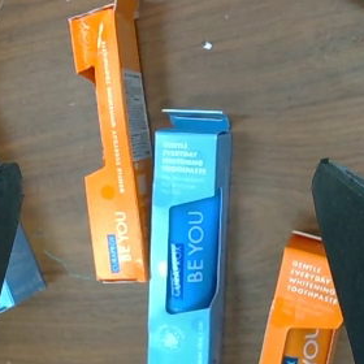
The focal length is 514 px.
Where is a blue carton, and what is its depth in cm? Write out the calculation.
Position in the image: (186, 273)
Edges: (151, 261), (225, 264)
Apparent size = √((225 - 151)² + (264 - 261)²) = 74 px
Actual size ≈ 4.3 cm
Distance from the camera = focal length · actual size / apparent size = 514 · 4.3 / 74 = 29.9 cm
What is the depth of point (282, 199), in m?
0.300
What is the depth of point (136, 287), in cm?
33.0
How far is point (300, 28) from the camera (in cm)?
29.7
